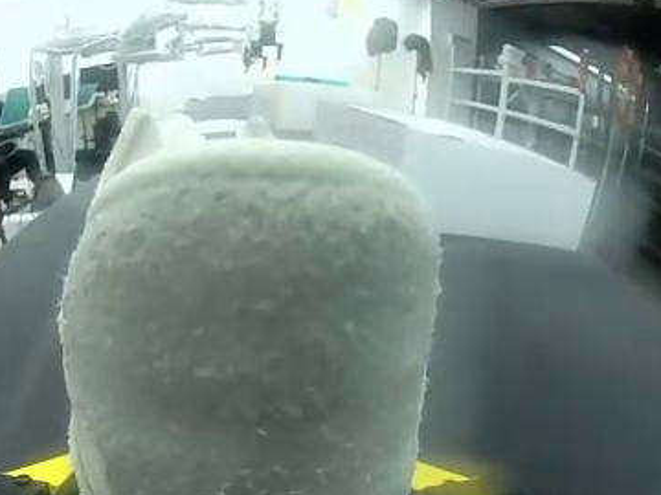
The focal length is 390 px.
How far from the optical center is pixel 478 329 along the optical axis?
0.237 metres

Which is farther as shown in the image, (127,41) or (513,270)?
(127,41)

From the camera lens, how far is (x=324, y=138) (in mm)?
614

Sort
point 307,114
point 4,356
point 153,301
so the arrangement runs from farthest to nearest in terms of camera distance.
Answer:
point 307,114 > point 4,356 > point 153,301

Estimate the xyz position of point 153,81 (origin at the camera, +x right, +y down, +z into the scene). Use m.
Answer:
(-1.751, -1.853, 3.567)

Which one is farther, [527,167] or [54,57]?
[54,57]

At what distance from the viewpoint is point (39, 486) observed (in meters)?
0.051

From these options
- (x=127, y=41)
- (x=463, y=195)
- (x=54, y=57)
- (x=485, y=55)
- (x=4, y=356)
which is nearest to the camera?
(x=4, y=356)

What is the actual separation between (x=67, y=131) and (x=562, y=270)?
2.242 metres

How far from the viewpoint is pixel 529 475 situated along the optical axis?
0.134 m

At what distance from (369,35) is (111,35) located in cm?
337.3

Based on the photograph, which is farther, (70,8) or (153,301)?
(70,8)

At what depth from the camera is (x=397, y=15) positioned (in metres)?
4.107

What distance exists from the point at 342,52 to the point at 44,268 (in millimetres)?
4538

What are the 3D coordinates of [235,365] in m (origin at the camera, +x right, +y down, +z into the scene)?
(-0.013, 0.017, 0.051)

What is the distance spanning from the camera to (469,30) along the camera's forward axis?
4317 mm

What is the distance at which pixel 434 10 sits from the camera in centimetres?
414.1

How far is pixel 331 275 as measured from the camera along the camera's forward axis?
0.053 metres

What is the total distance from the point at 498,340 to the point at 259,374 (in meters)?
0.217

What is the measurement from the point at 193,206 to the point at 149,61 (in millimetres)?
3601

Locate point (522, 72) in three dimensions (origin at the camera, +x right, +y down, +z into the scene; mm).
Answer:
(2086, -1877, 3430)

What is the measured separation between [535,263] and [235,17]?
2219mm

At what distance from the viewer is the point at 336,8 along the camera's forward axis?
154.61 inches
